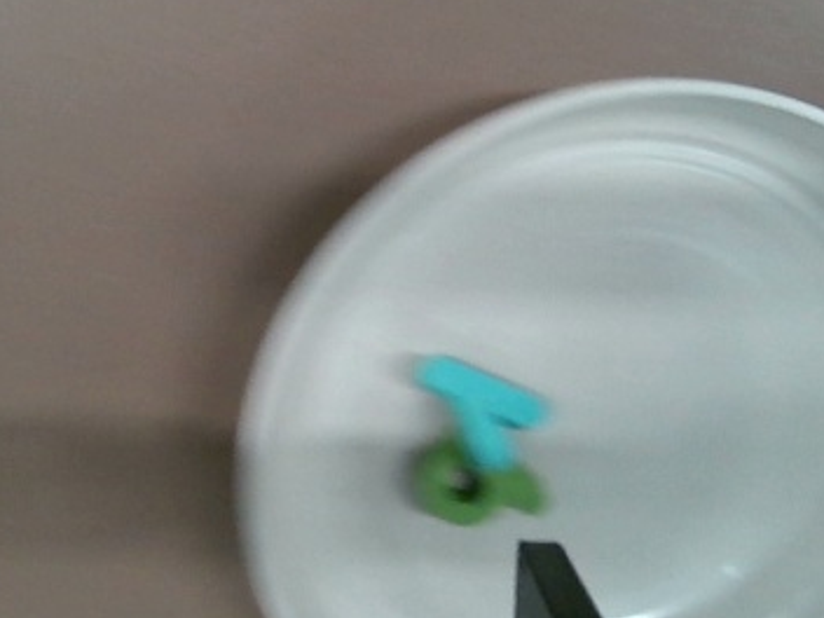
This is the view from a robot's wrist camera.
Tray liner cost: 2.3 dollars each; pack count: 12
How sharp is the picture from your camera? Blurry and soft
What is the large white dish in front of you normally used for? It is normally used for holding or serving food.
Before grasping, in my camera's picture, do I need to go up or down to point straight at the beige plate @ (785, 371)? up
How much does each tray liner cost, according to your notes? Each tray liner costs 2.3 dollars.
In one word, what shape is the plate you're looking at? Round
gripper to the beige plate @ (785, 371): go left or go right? right
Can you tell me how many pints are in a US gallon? 8 pints
